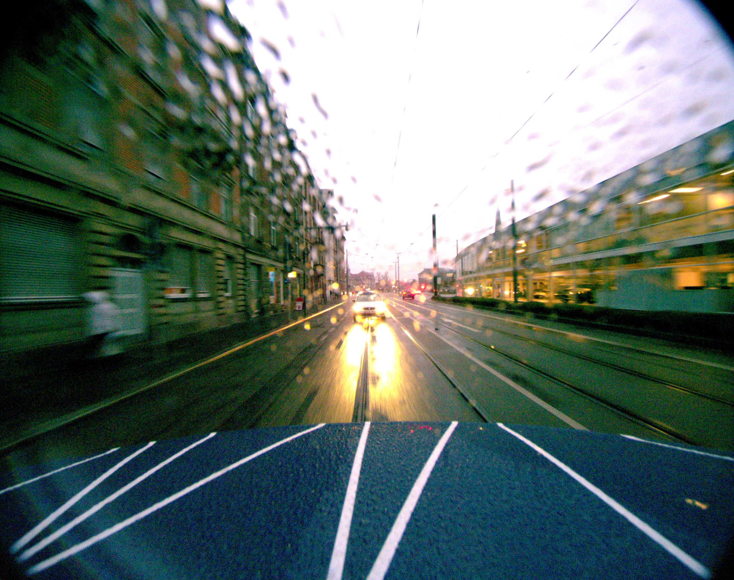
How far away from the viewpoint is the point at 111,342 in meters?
5.65

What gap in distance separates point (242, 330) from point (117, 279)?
475 cm

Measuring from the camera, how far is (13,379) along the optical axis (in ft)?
16.0

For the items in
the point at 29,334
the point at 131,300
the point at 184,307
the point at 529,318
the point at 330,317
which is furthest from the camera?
the point at 330,317

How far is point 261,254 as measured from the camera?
52.4ft

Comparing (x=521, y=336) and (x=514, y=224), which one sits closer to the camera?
(x=521, y=336)

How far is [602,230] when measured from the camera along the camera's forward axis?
1457 cm

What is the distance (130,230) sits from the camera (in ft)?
24.4

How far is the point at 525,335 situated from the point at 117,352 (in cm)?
1135

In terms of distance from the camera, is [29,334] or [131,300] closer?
[29,334]

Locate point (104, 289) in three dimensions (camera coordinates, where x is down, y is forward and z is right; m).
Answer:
(-0.08, 6.58, -6.75)

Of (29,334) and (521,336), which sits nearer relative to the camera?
(29,334)

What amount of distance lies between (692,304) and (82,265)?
20838 millimetres

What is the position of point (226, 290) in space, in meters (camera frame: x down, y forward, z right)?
(-0.09, 13.12, -7.23)

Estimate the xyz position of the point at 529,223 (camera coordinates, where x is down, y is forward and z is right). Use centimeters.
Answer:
(-558, 2085, 1304)

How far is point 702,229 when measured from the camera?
1008 centimetres

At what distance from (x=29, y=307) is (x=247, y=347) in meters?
4.52

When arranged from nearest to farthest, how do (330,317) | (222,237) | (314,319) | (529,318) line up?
(222,237)
(529,318)
(314,319)
(330,317)

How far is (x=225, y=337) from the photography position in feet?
32.7

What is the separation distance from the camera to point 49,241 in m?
5.77

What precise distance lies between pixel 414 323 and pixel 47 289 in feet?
38.0

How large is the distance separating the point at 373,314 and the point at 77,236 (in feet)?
36.3

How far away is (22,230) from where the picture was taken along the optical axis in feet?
17.4
